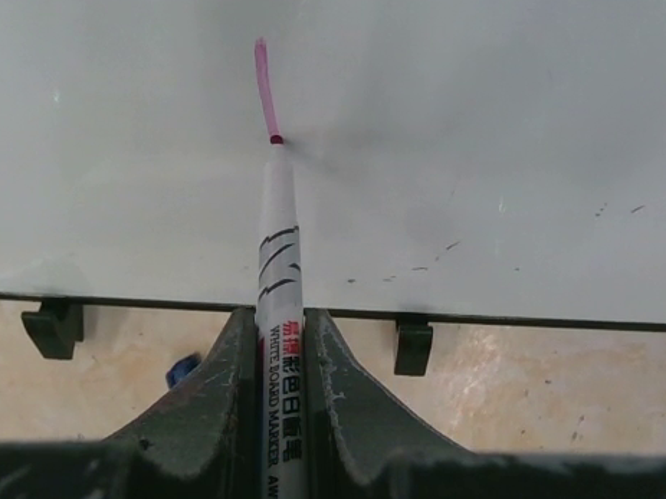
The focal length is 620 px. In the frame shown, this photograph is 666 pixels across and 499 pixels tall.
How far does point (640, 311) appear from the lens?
0.782 feet

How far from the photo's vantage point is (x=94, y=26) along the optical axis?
0.474ft

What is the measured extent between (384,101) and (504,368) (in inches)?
6.23

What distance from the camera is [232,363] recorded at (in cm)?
10.2

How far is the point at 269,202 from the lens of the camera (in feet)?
0.510

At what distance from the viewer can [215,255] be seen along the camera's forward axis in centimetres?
22.4

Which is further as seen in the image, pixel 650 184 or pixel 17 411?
pixel 17 411

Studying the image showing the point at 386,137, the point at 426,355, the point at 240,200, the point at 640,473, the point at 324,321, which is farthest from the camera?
the point at 426,355

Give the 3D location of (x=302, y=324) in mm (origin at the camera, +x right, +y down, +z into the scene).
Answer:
(-6, 15, 125)

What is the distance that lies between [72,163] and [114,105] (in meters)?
0.032

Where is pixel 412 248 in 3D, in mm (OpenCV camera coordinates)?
(27, -1, 213)

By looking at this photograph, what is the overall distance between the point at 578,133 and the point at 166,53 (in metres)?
0.108

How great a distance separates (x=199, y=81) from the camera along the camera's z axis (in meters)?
0.157

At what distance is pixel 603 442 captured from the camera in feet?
0.912

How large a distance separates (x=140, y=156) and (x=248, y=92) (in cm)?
4.3

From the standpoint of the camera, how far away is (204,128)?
0.171 meters

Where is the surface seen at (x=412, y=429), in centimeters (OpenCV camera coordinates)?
(1.0, 2.3, 8.0)

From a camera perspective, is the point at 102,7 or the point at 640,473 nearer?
the point at 640,473

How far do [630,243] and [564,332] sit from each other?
77mm

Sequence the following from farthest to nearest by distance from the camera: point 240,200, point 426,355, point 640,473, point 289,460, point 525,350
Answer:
point 525,350 → point 426,355 → point 240,200 → point 289,460 → point 640,473

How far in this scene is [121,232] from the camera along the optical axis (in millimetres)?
215

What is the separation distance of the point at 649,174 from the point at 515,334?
0.112m

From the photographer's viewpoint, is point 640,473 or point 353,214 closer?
point 640,473
